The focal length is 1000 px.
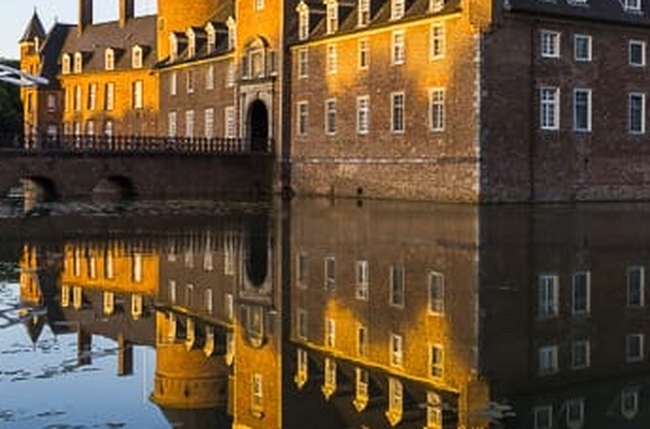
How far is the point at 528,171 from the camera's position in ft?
129

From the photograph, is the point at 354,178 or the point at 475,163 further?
the point at 354,178

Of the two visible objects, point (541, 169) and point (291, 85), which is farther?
point (291, 85)

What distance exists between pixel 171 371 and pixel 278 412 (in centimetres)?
211

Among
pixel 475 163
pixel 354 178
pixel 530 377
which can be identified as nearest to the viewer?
pixel 530 377

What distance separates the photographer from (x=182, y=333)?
41.3ft

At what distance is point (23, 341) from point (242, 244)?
1085 cm

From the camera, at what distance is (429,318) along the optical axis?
13.0 meters

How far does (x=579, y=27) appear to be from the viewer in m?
40.6

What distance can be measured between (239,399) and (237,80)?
153 feet

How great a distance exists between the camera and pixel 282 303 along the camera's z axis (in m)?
14.6

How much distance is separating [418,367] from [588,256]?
10271mm

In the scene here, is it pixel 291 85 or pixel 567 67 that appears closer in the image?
pixel 567 67

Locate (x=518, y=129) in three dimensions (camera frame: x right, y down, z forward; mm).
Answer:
(7682, -3359, 39004)

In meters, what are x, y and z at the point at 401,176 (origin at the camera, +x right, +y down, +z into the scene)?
(3.29, -1.62, 42.80)

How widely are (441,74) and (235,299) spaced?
2644 centimetres

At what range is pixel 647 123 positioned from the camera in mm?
42633

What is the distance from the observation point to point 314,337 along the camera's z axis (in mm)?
11983

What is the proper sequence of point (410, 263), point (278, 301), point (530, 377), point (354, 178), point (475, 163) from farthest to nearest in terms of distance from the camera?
1. point (354, 178)
2. point (475, 163)
3. point (410, 263)
4. point (278, 301)
5. point (530, 377)

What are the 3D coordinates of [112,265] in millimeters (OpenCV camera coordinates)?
(-4019, 944, 19837)

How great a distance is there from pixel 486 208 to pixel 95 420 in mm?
27956

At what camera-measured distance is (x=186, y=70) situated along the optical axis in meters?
65.1

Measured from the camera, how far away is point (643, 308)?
528 inches
